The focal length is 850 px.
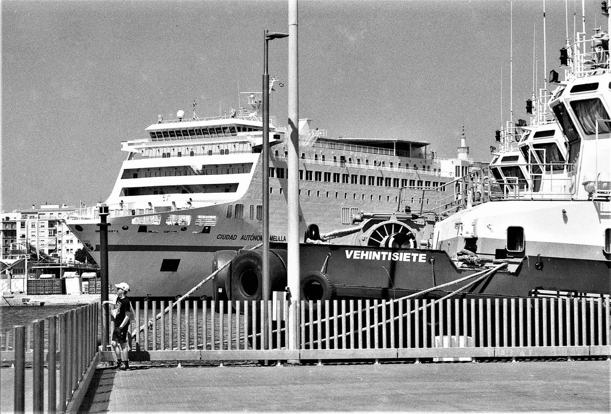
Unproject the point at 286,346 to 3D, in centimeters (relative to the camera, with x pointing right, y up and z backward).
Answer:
(-30, -218, -1326)

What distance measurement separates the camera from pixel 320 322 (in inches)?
520

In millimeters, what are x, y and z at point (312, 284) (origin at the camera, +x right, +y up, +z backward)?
(144, -1613, -17750)

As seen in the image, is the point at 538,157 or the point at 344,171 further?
the point at 344,171

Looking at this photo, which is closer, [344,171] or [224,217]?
[224,217]

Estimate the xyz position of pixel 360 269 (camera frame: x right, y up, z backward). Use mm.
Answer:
(1230, -1413, -19078)

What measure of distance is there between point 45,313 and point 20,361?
4410 cm

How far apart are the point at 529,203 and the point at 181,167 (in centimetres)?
3252

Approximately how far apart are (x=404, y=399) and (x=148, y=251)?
34.1 meters

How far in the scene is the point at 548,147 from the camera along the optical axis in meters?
31.4

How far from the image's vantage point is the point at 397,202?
5650 centimetres

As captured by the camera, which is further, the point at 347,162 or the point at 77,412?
the point at 347,162

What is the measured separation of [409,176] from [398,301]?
44723mm

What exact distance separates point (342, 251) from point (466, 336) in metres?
6.05

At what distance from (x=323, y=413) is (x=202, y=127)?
42.6 meters

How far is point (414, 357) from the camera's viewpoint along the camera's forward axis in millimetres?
13227

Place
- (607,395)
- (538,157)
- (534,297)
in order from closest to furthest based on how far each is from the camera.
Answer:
(607,395)
(534,297)
(538,157)

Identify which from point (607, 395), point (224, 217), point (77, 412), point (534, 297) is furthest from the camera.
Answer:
point (224, 217)

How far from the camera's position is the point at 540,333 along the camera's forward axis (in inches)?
600

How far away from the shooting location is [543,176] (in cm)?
2675

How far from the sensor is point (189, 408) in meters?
8.96

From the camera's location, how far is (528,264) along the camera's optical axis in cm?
1825

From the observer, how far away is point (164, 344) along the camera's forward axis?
1323 centimetres
